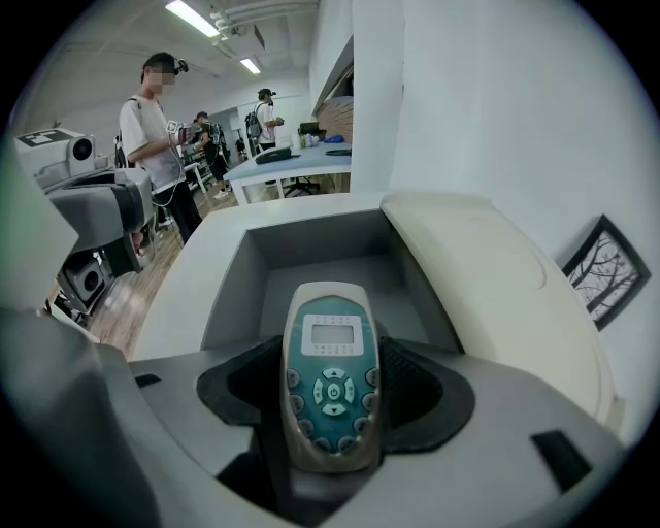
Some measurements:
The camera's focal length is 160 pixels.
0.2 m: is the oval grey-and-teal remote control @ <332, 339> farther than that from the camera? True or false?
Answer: False.
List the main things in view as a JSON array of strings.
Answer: ["remote control", "gripper", "cream rounded cover", "people", "table", "framed tree picture", "ceiling lights", "robot arm"]
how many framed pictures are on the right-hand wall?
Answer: There is one framed picture on the wall.
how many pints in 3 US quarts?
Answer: There are 6 US pints in 3 US quarts.
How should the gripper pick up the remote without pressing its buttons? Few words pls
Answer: Grip it by the sides, gently.
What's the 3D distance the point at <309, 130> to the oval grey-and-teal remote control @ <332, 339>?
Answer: Just about 2.654 m.
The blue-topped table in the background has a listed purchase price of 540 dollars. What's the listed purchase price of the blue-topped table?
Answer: The table's listed purchase price is 540 dollars.
